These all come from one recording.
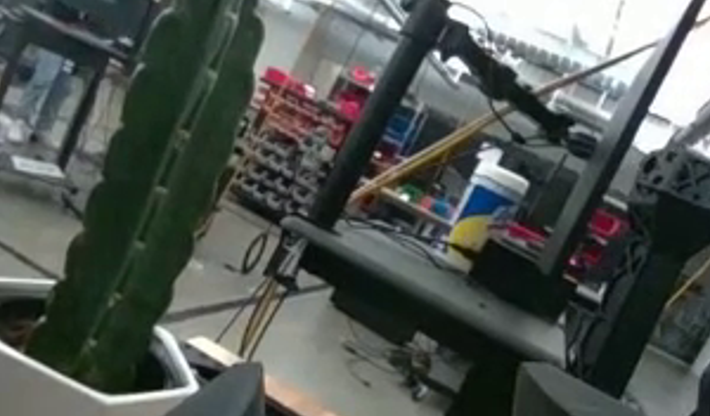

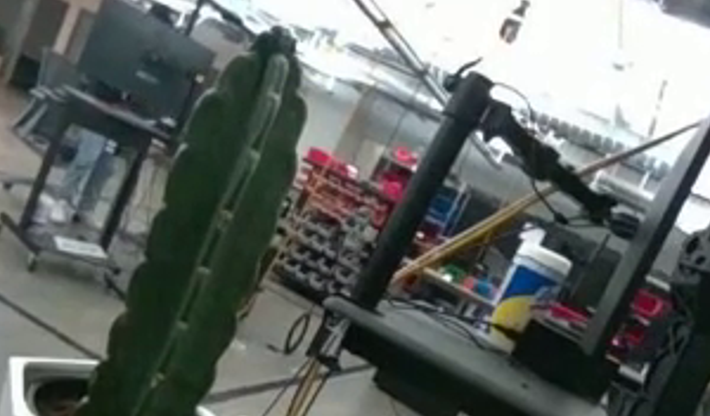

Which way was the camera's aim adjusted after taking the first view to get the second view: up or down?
up
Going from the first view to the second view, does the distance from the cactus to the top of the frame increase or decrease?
increase
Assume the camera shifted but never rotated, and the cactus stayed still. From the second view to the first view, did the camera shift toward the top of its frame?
no
